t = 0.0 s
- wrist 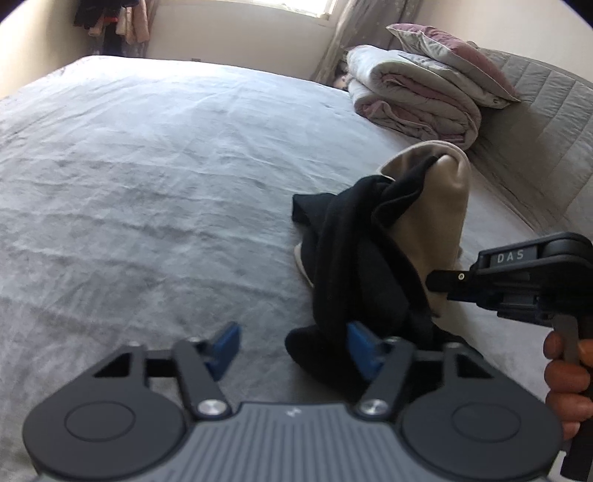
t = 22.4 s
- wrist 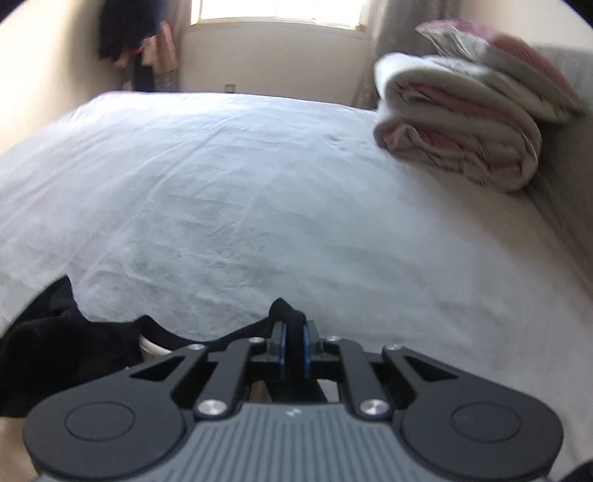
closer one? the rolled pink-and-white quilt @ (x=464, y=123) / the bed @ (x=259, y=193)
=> Between the rolled pink-and-white quilt @ (x=464, y=123) and the bed @ (x=259, y=193), the lens is nearest to the bed.
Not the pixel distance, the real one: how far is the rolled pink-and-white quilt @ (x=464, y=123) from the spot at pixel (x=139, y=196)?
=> Taking depth into account, the rolled pink-and-white quilt @ (x=464, y=123) and the spot at pixel (x=139, y=196) are 29.2 inches apart.
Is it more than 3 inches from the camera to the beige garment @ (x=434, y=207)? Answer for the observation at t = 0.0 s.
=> yes
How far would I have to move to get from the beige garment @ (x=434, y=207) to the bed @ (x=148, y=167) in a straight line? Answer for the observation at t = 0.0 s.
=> The bed @ (x=148, y=167) lies at a distance from the beige garment @ (x=434, y=207) of about 13.3 inches.
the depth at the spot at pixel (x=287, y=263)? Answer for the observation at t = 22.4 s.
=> In camera coordinates, the spot at pixel (x=287, y=263) has a depth of 12.4 inches.
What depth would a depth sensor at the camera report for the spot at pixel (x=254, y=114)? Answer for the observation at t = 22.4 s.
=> The spot at pixel (x=254, y=114) is at a depth of 30.8 inches.
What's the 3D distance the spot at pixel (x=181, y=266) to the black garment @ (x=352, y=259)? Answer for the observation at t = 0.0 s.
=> A string stretched from the spot at pixel (x=181, y=266) to the black garment @ (x=352, y=259) would measure 5.8 inches.
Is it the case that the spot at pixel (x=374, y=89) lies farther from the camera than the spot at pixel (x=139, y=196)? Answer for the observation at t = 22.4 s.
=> yes
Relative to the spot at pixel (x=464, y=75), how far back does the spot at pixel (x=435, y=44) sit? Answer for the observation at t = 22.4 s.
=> The range offset of the spot at pixel (x=435, y=44) beyond the spot at pixel (x=464, y=75) is 9.7 inches.
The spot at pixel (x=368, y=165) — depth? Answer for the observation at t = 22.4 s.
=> The distance from the camera to the spot at pixel (x=368, y=165) is 21.8 inches.
